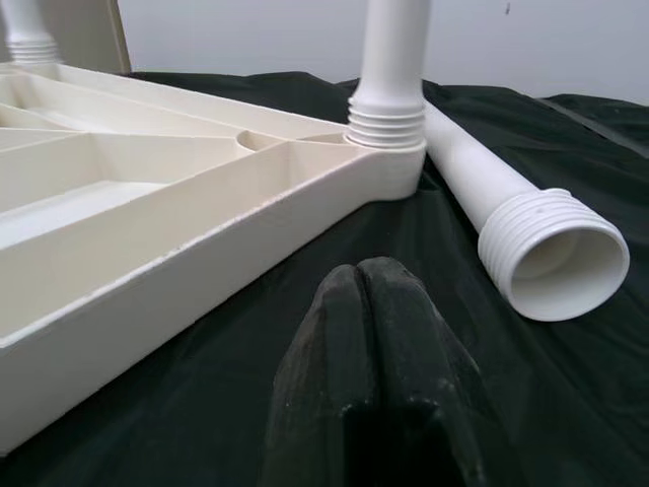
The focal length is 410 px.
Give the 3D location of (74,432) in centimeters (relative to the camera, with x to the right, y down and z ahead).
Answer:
(-7.5, 5.7, 11.7)

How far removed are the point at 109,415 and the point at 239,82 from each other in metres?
0.486

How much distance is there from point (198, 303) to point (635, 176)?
0.295 metres

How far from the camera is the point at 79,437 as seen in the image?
115 mm

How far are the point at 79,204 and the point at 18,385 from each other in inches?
6.47

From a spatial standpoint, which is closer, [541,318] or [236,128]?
[541,318]

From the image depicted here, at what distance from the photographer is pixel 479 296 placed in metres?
0.167

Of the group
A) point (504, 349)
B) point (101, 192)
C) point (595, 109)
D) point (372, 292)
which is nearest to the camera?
point (372, 292)

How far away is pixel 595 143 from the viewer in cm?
34.5

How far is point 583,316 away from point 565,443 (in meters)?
0.063

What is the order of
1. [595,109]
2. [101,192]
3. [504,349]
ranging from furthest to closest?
[595,109]
[101,192]
[504,349]

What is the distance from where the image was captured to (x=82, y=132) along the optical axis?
25.8 centimetres

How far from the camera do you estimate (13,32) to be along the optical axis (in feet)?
1.401

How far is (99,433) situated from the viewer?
0.117 metres

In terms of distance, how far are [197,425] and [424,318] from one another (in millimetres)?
88

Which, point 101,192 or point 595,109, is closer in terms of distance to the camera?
point 101,192

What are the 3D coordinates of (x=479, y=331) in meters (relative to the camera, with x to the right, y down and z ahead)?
(0.057, 0.035, 0.154)

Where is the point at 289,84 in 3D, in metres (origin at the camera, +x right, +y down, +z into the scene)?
(-0.051, -0.196, 0.515)

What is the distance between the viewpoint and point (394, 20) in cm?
20.0

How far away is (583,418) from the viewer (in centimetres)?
12.4

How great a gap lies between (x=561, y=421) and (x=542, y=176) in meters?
0.209

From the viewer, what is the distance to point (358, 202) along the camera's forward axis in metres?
0.228

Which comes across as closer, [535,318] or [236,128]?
[535,318]
